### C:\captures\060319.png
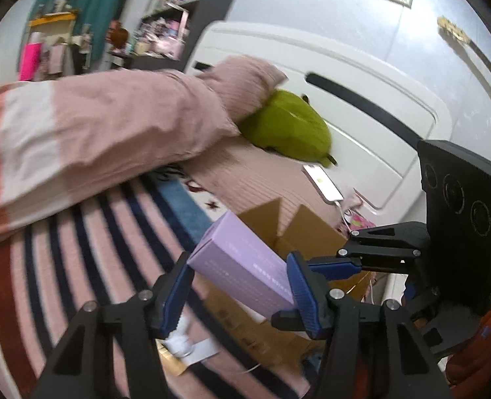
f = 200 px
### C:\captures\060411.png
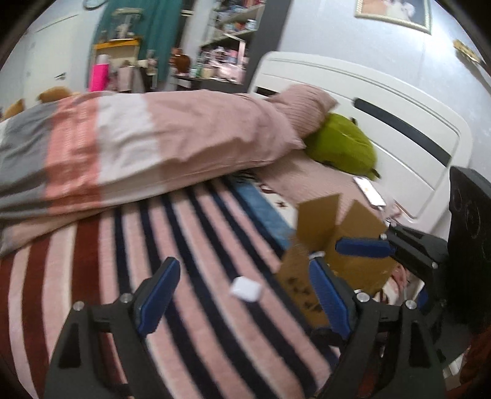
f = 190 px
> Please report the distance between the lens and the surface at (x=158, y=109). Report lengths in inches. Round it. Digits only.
18
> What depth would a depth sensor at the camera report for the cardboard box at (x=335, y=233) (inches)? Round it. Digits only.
15
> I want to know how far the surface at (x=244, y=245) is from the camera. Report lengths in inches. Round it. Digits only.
17
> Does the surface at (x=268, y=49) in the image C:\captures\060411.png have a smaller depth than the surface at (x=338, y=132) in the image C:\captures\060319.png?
no
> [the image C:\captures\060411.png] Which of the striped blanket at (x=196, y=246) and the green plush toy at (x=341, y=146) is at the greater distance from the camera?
green plush toy
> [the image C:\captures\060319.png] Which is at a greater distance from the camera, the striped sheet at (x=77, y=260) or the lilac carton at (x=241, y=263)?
striped sheet
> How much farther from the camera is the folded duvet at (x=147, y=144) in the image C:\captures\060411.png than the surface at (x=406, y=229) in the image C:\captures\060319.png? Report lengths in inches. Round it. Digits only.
11
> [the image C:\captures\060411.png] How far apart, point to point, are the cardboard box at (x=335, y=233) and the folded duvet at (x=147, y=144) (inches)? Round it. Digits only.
19
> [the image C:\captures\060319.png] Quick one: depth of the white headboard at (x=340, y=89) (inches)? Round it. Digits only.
25
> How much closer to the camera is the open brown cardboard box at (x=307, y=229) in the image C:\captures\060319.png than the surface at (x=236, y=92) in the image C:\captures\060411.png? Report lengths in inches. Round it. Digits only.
38
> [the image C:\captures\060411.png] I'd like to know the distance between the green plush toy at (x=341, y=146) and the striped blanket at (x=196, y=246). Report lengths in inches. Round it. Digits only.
24
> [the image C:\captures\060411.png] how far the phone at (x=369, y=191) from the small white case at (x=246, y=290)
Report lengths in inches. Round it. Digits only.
20
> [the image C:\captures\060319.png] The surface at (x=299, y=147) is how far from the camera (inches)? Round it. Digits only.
24
